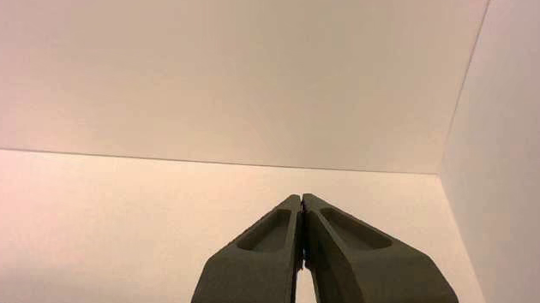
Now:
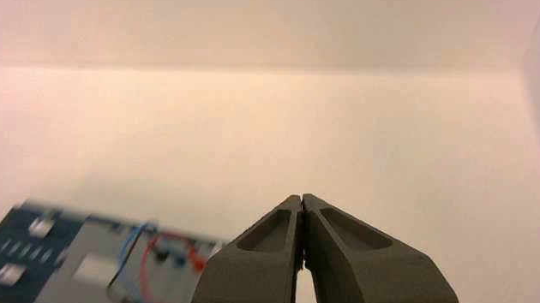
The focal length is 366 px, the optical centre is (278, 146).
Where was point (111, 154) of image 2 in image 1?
[43, 242]
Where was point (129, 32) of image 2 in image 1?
[81, 121]
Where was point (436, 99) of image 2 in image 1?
[368, 196]
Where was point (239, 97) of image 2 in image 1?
[186, 187]
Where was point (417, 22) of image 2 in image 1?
[349, 128]
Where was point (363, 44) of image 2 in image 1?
[303, 144]
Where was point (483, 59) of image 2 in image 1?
[406, 162]
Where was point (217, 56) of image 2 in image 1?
[167, 148]
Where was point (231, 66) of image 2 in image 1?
[179, 158]
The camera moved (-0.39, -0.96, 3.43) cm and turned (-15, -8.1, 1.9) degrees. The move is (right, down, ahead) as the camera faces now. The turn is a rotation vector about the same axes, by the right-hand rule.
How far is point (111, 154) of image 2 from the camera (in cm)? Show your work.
Same point in image 1: (43, 242)
Lens distortion: small
With the camera's turn undone = (43, 242) rotated by (15, 8.1, -1.9) degrees = (118, 147)
Disparity in x = 118 - 111 = 7 px, too small to triangulate
Estimated depth: about 61.0 cm
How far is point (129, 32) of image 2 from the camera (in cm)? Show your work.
Same point in image 1: (81, 121)
Lens distortion: small
With the camera's turn undone = (81, 121) rotated by (15, 8.1, -1.9) degrees = (133, 31)
Disparity in x = 133 - 129 = 4 px, too small to triangulate
Estimated depth: about 68.9 cm
